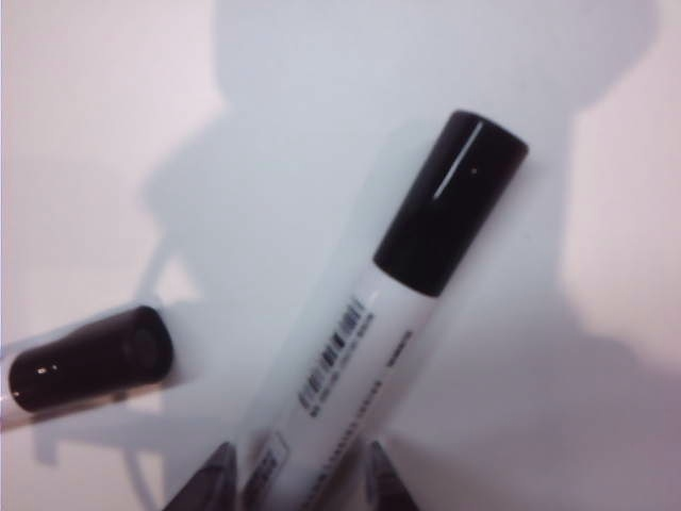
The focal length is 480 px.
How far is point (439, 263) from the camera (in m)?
0.083
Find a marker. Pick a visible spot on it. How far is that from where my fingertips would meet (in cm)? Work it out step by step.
Where the fingertips would meet: pixel (301, 442), depth ≈ 9.6 cm
Marker: pixel (474, 159), depth ≈ 8.0 cm
Forward = object depth - fingertip depth = 8.0 - 9.6 = -1.6 cm
Right of the fingertips ≈ 3.0 cm
Down from the fingertips ≈ -5.3 cm
Total distance = √(forward² + right² + down²) = √((-1.6)² + 3.0² + (-5.3)²) = 6.3 cm
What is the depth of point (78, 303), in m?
0.117
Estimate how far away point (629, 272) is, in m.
0.095
